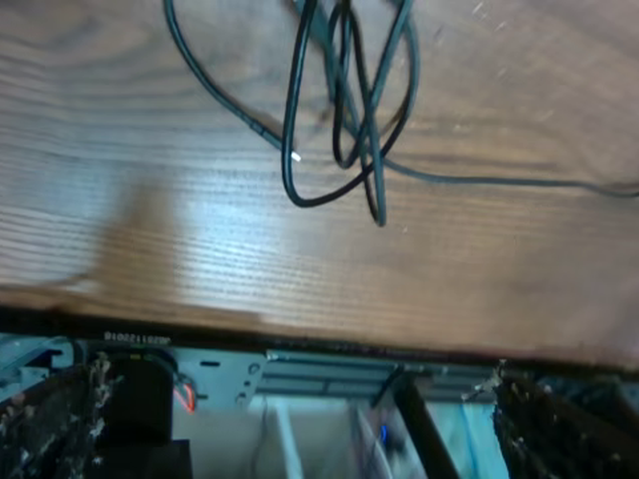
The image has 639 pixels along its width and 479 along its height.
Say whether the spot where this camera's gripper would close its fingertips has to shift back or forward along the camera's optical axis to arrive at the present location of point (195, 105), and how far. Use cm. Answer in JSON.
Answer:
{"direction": "forward", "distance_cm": 15.2}

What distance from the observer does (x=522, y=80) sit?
287 millimetres

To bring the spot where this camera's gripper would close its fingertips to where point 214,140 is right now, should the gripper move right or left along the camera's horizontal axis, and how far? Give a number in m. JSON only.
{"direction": "left", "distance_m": 0.059}

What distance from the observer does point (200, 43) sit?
229mm

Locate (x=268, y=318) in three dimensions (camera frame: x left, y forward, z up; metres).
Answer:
(0.043, 0.356, -0.065)

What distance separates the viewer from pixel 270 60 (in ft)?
0.80

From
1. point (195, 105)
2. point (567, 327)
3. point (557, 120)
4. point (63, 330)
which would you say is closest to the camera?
point (195, 105)

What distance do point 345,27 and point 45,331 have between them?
270 mm

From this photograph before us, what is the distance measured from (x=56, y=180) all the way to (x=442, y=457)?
35.8 cm

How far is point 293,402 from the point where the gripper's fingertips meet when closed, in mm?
333

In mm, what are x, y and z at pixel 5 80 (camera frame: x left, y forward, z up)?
(164, 217, 83)

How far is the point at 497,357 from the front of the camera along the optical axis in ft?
1.52

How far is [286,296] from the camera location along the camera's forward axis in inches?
13.68

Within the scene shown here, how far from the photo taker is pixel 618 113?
0.32 metres

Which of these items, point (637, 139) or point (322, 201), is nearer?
point (322, 201)

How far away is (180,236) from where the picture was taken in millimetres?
294

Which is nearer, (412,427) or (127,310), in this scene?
(127,310)

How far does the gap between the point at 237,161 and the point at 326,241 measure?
9.2 cm

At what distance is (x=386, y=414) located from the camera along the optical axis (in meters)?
0.44

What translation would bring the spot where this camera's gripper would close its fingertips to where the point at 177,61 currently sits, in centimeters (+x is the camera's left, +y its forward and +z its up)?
(7.2, 13.7, 13.1)

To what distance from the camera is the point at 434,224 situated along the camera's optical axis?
0.34 m

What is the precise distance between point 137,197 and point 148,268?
0.188ft

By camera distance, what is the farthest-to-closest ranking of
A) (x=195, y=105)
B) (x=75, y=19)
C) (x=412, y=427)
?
(x=412, y=427) → (x=195, y=105) → (x=75, y=19)

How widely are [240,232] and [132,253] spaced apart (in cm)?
7.5

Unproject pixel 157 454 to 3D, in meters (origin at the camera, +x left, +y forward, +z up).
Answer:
(0.086, 0.225, -0.114)

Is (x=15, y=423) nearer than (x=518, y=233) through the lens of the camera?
Yes

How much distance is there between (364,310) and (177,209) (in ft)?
0.60
